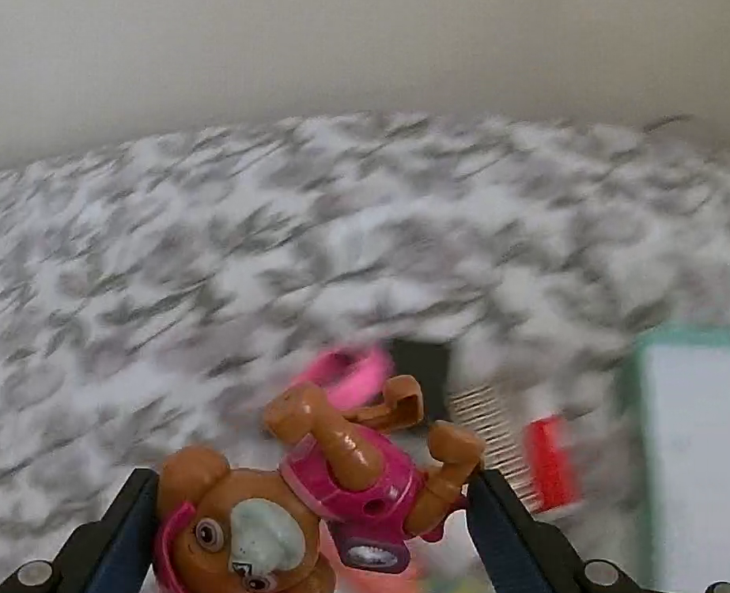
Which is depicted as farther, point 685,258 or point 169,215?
point 169,215

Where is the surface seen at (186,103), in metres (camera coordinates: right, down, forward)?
(-0.205, -0.234, 0.519)

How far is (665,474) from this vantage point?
0.231 metres

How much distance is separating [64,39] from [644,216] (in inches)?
25.49

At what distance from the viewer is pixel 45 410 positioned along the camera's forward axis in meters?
0.301

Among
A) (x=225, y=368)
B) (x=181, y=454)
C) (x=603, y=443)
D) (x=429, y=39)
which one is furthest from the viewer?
(x=429, y=39)

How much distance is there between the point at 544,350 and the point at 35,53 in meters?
0.653

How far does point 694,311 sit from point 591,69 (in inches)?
10.85

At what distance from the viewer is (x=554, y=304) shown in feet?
1.033

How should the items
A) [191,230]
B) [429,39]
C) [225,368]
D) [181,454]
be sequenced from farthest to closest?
[429,39], [191,230], [225,368], [181,454]

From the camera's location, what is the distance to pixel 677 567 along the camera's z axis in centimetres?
19.7

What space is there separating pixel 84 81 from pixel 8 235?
21.5cm

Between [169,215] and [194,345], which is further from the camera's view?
[169,215]

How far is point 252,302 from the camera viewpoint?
346mm

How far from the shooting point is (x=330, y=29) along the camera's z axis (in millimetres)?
444

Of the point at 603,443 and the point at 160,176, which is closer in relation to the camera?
the point at 603,443

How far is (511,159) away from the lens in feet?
1.359

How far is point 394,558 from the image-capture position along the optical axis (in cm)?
9.6

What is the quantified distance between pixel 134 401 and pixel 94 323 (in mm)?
100

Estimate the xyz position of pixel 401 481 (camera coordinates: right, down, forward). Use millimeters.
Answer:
(8, 38, 96)

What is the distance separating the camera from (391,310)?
325 mm

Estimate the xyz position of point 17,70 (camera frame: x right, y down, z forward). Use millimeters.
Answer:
(-446, -321, 476)

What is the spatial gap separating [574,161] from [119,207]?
443mm
